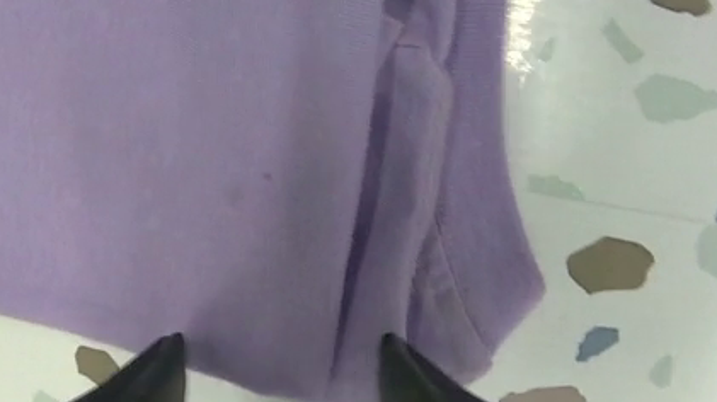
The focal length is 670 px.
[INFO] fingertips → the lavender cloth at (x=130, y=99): 6.4 centimeters.
